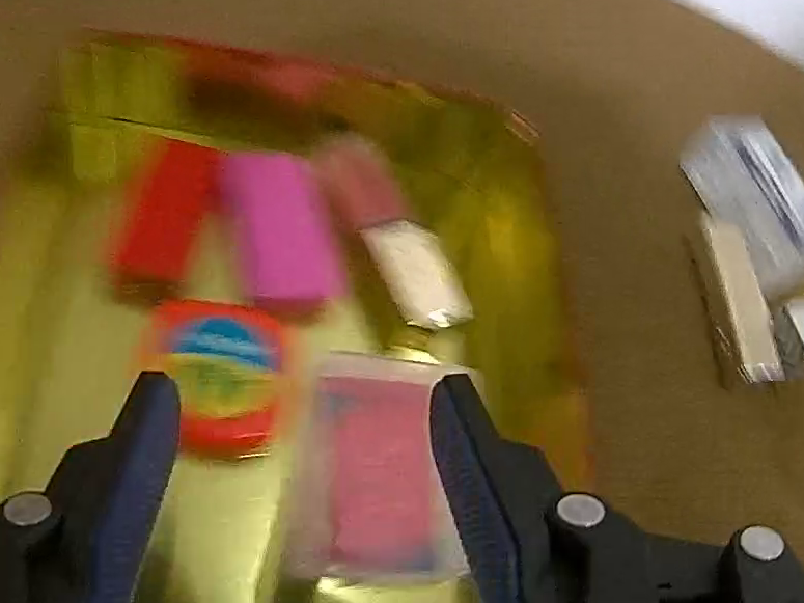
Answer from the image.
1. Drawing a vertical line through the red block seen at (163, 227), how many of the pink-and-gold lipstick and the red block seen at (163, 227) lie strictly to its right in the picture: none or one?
One.
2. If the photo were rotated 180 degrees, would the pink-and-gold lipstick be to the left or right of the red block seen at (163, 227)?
Left.
